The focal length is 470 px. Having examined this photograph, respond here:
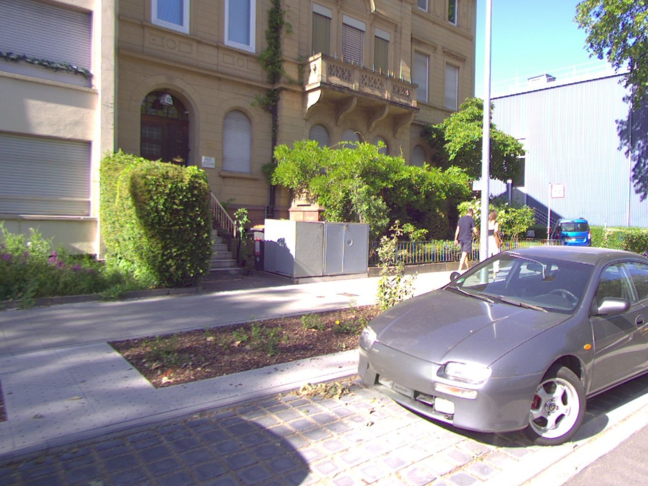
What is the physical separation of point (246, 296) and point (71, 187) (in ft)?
18.2

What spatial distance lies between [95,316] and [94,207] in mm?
5248

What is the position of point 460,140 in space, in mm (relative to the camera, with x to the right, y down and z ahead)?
(4840, -3496, 16167)

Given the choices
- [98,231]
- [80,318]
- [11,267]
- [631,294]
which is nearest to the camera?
[631,294]

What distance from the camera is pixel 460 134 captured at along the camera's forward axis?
16.4m

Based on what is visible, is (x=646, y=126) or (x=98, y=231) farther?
(x=646, y=126)

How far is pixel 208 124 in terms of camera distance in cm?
1351

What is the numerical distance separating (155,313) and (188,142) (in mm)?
7935

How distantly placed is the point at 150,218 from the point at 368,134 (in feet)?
32.8

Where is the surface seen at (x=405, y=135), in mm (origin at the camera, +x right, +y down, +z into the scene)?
(3131, -3944, 17606)

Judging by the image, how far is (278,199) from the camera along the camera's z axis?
14651mm

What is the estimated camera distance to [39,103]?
1038cm

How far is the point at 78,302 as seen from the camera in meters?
7.61

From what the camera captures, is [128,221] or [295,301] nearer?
[295,301]

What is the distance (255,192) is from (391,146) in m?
5.77

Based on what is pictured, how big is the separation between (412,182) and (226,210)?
5.68 m

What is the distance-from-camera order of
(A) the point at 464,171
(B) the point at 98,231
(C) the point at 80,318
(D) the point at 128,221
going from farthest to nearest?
(A) the point at 464,171
(B) the point at 98,231
(D) the point at 128,221
(C) the point at 80,318

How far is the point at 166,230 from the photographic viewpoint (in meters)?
8.29

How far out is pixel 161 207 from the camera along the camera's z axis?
26.7ft

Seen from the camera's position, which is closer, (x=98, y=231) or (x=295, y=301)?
(x=295, y=301)

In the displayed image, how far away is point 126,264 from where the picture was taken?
990cm

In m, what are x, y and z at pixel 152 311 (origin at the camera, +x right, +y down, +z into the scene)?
(-2.49, 0.96, 7.11)

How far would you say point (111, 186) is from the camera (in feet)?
30.9
